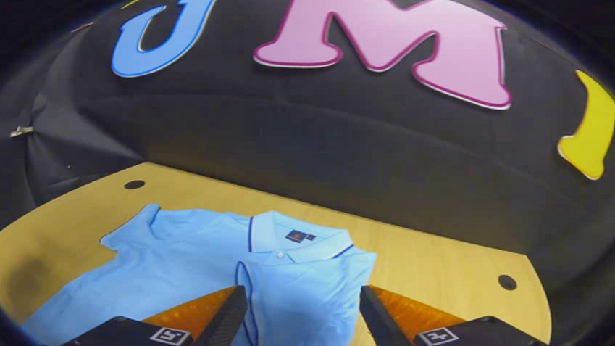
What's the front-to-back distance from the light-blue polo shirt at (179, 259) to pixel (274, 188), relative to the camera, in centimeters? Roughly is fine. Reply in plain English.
Roughly 24 centimeters.
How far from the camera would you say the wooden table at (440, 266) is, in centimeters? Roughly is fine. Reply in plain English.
Somewhere near 35 centimeters.
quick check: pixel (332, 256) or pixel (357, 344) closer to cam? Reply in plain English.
It looks like pixel (357, 344) is nearer.
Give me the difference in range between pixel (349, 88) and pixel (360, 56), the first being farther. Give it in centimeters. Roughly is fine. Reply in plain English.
Close to 4 centimeters.
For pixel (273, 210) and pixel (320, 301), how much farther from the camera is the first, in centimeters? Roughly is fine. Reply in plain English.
18 centimeters, approximately.
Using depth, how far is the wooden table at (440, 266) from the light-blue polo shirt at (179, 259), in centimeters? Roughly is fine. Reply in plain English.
It comes to 48 centimeters.
